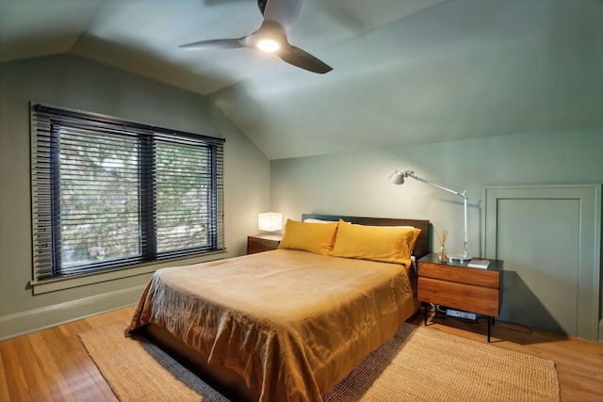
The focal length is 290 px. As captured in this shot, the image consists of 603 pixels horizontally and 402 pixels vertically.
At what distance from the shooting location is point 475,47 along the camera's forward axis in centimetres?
209

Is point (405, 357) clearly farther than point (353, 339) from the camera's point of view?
Yes

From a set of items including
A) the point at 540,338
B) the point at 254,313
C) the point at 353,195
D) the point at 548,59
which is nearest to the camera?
the point at 254,313

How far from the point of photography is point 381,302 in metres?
2.15

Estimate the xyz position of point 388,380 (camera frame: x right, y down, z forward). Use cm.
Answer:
(57, 117, 188)

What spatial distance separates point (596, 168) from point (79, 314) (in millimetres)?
4779

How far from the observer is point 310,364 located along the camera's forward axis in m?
1.48

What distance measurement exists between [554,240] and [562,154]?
743 mm

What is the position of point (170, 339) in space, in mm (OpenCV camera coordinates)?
(-1010, 1065, 2213)

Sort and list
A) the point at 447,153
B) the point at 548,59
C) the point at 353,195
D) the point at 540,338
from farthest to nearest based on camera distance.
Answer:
the point at 353,195, the point at 447,153, the point at 540,338, the point at 548,59

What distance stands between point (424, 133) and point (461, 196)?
29.6 inches

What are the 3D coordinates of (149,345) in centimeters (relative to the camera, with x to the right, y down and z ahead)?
(-124, 117, 234)

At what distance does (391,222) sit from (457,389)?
1819 mm

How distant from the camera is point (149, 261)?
3.32m

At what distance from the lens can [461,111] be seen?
2656 millimetres

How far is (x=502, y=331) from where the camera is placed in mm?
2549

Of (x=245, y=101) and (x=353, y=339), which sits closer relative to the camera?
(x=353, y=339)

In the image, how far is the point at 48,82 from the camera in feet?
8.55

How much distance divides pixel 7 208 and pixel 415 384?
342cm

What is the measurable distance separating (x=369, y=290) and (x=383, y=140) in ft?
6.30

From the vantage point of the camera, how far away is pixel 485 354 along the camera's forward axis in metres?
2.17

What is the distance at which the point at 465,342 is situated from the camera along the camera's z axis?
2352 mm

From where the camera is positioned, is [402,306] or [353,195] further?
[353,195]
